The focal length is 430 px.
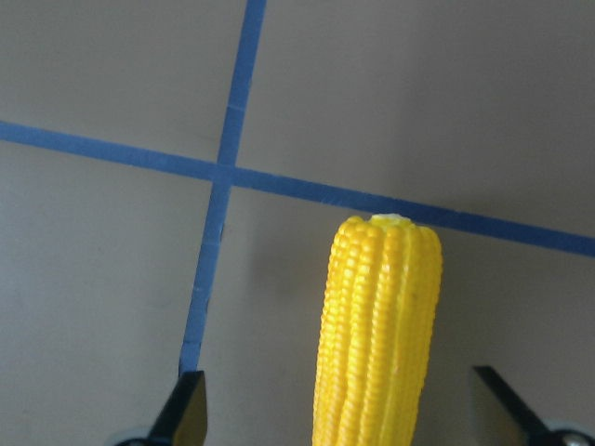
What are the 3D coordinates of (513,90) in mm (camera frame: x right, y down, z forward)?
(109, -68, 221)

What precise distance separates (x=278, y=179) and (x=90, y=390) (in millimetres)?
156

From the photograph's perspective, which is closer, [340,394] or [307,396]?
[340,394]

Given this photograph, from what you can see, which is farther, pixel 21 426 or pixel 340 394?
pixel 21 426

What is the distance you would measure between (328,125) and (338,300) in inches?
3.57

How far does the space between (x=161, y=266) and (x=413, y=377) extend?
0.14m

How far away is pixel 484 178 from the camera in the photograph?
0.22 meters

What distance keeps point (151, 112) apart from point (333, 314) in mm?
140

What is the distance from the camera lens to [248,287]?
9.08 inches

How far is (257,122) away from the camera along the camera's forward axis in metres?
0.23

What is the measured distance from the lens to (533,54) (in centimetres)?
21.9

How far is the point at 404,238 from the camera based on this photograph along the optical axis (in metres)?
0.19

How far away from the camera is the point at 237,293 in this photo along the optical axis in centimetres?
23.1

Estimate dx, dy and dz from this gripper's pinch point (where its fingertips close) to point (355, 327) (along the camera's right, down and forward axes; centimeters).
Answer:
(1.2, -1.2, 2.8)

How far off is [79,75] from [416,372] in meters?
0.23

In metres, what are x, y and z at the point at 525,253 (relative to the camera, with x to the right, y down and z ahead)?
(0.118, 0.016, 0.226)

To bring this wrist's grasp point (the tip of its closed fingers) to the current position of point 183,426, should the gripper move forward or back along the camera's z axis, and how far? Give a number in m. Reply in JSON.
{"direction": "back", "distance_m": 0.042}

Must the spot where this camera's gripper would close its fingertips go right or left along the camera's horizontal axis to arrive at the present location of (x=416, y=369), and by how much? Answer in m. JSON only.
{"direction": "right", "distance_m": 0.040}

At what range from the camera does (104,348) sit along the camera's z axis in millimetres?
235

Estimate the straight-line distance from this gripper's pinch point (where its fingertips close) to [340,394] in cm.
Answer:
3.5

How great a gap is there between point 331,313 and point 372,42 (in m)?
0.14

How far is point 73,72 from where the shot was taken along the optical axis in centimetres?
22.6

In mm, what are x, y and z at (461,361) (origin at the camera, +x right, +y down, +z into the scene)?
(86, 75, 231)

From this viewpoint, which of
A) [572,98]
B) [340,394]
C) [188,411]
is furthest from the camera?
[572,98]

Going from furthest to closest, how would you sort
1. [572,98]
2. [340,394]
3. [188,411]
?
1. [572,98]
2. [340,394]
3. [188,411]

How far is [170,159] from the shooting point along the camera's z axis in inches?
8.95
